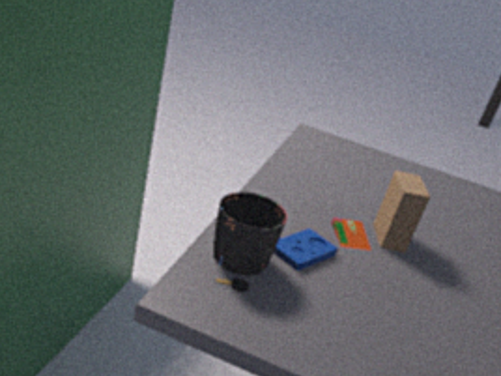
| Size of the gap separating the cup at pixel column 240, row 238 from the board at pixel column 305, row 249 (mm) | 13 |
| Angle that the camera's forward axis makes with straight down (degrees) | 63 |
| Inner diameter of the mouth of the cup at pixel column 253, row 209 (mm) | 95 |
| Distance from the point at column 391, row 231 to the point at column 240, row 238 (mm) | 297 |
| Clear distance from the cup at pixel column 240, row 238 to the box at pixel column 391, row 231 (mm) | 208 |
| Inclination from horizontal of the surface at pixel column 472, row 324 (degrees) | 0 |
